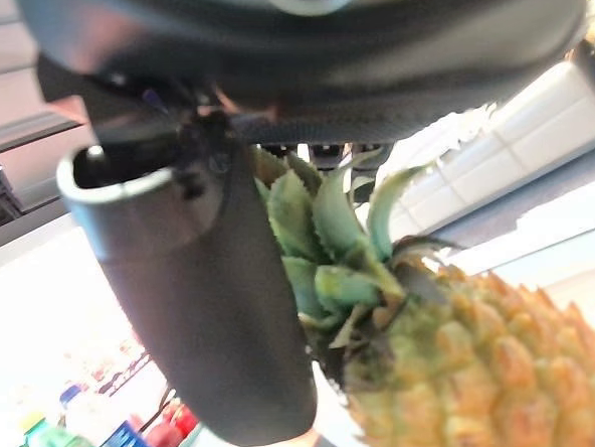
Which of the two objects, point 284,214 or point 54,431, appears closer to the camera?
point 284,214

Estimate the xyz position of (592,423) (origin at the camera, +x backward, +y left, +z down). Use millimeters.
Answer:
(-62, -63, 42)

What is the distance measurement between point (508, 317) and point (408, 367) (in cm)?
3.1

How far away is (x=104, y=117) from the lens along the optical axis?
5.0cm

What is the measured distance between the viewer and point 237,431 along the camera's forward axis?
0.083 meters

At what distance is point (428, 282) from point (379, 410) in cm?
3.6

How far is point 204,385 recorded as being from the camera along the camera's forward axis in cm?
7.3

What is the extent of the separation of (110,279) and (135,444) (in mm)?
507

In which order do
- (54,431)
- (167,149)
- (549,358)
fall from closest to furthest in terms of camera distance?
(167,149)
(549,358)
(54,431)

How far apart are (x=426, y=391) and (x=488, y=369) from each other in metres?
0.016

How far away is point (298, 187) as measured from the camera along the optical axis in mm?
89

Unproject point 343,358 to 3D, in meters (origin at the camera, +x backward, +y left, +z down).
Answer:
(-0.086, -0.013, 0.038)

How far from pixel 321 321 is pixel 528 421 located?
0.170 feet

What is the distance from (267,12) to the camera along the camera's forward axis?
0.135 ft

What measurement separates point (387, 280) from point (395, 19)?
0.207ft

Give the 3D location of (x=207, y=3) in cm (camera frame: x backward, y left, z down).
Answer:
(-4.0, 1.2, -2.9)

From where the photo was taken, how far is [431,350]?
0.254 feet

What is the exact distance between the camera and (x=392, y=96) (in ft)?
0.167

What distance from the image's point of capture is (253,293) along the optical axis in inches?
2.60

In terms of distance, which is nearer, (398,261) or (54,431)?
(398,261)

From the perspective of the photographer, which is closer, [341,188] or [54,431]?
[341,188]

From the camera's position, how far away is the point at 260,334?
0.070m

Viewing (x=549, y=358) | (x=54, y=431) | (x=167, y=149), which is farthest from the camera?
(x=54, y=431)
